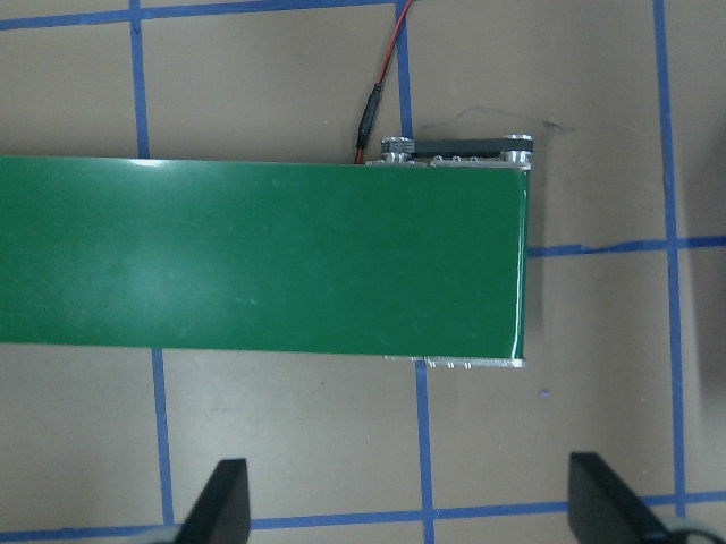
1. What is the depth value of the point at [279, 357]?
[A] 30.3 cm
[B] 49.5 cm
B
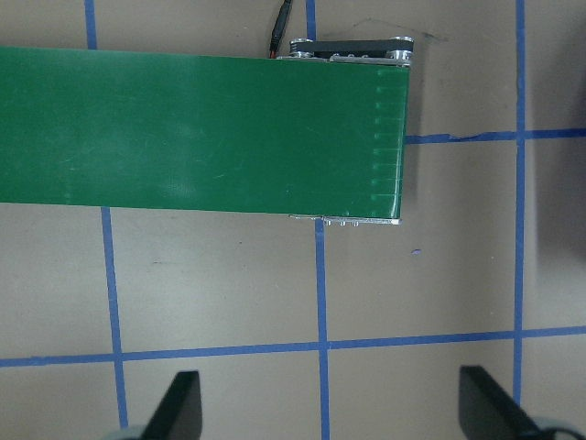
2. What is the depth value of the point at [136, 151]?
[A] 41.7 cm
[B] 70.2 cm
A
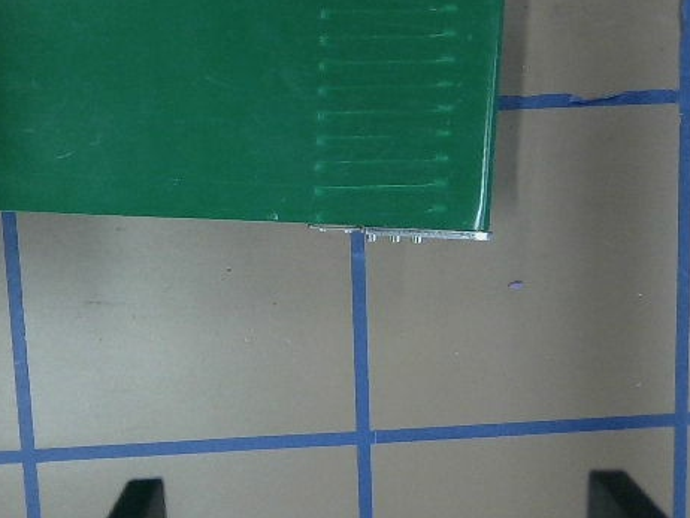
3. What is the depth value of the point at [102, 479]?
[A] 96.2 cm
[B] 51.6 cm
B
